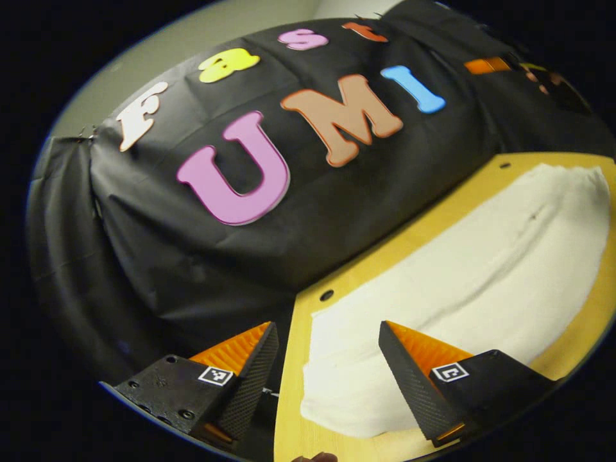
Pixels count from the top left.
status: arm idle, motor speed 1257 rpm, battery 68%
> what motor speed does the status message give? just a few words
1257 rpm
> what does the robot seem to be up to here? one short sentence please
it seems to be handling or folding a piece of white cloth.
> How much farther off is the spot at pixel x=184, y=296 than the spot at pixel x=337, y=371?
About 30.7 cm
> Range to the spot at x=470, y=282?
About 26.9 cm
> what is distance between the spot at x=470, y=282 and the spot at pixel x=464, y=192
About 54.0 cm
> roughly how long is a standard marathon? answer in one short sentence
a marathon is about 42 kilometres long.
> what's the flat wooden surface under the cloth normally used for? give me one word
working
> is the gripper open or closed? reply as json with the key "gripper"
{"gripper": "open"}
